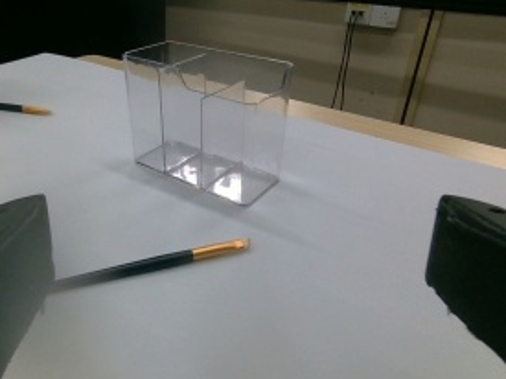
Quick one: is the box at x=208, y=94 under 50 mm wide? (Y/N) N
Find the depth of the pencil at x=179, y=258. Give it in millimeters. 258 mm
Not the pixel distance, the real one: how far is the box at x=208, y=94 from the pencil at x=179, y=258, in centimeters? 11.6 cm
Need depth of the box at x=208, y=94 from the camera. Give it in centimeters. 28.4 cm
